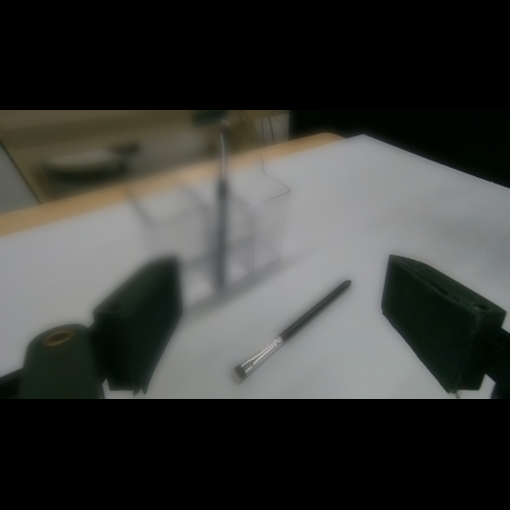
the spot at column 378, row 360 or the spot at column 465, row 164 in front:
spot at column 378, row 360
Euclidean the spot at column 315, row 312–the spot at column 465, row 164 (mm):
1088
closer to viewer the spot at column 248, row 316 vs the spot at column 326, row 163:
spot at column 248, row 316
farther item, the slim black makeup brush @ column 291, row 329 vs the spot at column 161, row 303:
slim black makeup brush @ column 291, row 329
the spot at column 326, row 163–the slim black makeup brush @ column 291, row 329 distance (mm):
362
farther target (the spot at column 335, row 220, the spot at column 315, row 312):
spot at column 335, row 220
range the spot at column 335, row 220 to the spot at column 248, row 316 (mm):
191
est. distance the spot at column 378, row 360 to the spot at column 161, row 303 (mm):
197
